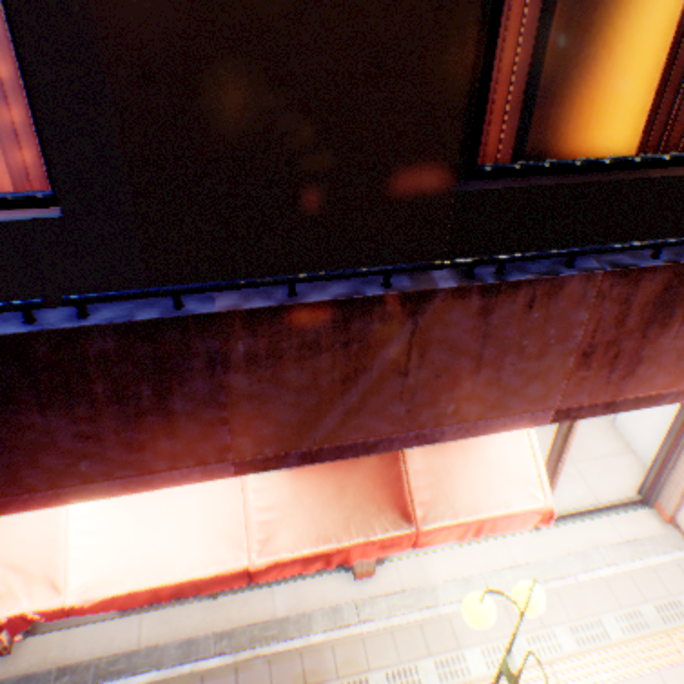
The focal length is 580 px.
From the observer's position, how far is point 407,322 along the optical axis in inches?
117

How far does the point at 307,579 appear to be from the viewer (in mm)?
7513

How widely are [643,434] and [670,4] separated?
21.0ft

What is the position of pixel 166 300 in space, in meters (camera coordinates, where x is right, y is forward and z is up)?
(-0.81, 2.72, 0.21)

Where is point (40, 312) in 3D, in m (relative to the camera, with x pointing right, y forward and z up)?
(-1.34, 2.63, 0.15)

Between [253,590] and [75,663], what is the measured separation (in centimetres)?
192

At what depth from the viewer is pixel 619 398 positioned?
3.82 meters

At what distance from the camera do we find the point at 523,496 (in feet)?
16.9

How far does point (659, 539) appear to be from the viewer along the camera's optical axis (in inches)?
313

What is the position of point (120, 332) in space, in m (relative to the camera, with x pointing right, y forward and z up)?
(-0.99, 2.65, 0.06)

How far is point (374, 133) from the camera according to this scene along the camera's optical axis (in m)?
3.63

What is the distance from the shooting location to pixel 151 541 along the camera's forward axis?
474 centimetres

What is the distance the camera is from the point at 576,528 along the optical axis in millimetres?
8080

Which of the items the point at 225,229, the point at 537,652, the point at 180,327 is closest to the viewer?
the point at 180,327

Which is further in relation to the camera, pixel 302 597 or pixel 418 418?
pixel 302 597

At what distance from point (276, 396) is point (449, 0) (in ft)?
8.15

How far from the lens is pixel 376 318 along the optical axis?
2.91 m

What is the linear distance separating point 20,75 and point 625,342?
154 inches

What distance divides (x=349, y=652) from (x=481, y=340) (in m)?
5.08

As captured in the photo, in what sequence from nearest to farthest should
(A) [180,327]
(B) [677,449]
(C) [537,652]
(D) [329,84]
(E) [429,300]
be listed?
(A) [180,327] → (E) [429,300] → (D) [329,84] → (C) [537,652] → (B) [677,449]

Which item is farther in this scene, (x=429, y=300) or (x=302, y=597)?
(x=302, y=597)

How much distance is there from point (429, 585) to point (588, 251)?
5583mm

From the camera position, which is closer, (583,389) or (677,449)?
(583,389)
